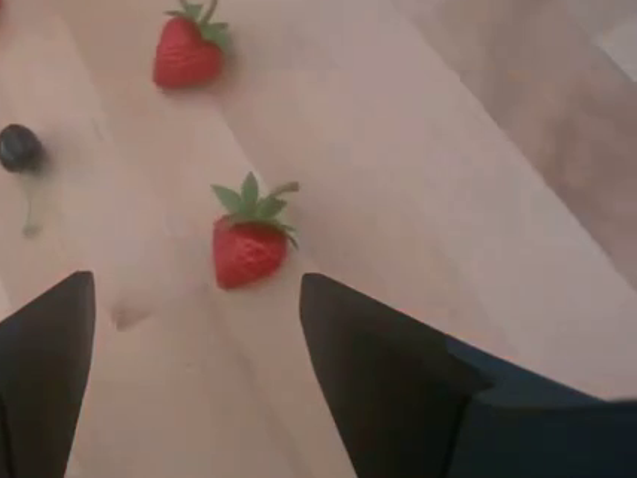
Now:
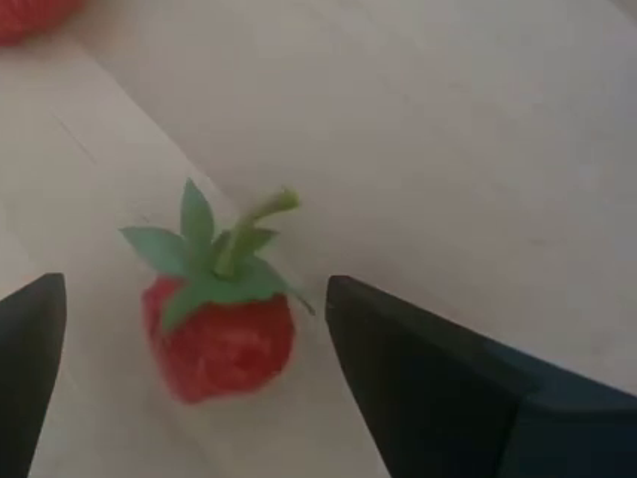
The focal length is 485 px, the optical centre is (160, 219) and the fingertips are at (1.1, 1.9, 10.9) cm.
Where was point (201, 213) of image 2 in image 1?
[252, 188]
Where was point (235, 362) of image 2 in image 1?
[250, 253]
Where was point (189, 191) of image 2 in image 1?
[249, 177]
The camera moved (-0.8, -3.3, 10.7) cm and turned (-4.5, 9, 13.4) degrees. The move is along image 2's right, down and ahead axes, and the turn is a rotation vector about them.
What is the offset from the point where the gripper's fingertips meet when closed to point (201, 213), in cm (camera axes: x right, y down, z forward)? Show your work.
Same point in image 1: (252, 188)
Lens distortion: small
Corrected for the turn = (252, 188) rotated by (4.5, -9, -13.4) degrees = (162, 139)
Parallax in y = 139 - 213 = -74 px
Pixels from centre = 139 - 219 = -80 px
Depth = (focal length * move down - pixels from centre * move ahead) / parallax = (485 * (-3.3) - (-80) * 10.7) / (-74) = (-1600.5 - (-856)) / (-74) = -744.5 / (-74) = 10.1 cm
Right of the camera = (x - centre x) * depth / focal length = (201 - 160) * 10.1 / 485 = 0.9 cm
Down from the camera = (y - centre y) * depth / focal length = (213 - 219) * 10.1 / 485 = -0.1 cm
From the fingertips = (right, down, depth) - fingertips = (0.9, -0.1, 10.1) - (1.1, 1.9, 10.9) = (-0.2, -2.0, -0.8) cm
Between the fingers? no
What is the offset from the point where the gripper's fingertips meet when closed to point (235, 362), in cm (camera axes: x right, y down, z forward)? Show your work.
Same point in image 1: (250, 253)
Lens distortion: small
Corrected for the turn = (250, 253) rotated by (4.5, -9, -13.4) degrees = (174, 202)
Parallax in y = 202 - 362 = -160 px
Pixels from centre = 202 - 219 = -17 px
Depth = (focal length * move down - pixels from centre * move ahead) / parallax = (485 * (-3.3) - (-17) * 10.7) / (-160) = (-1600.5 - (-181.9)) / (-160) = -1418.6 / (-160) = 8.9 cm
Right of the camera = (x - centre x) * depth / focal length = (235 - 160) * 8.9 / 485 = 1.4 cm
Down from the camera = (y - centre y) * depth / focal length = (362 - 219) * 8.9 / 485 = 2.6 cm
From the fingertips = (right, down, depth) - fingertips = (1.4, 2.6, 8.9) - (1.1, 1.9, 10.9) = (0.3, 0.7, -2.0) cm
Between the fingers? yes
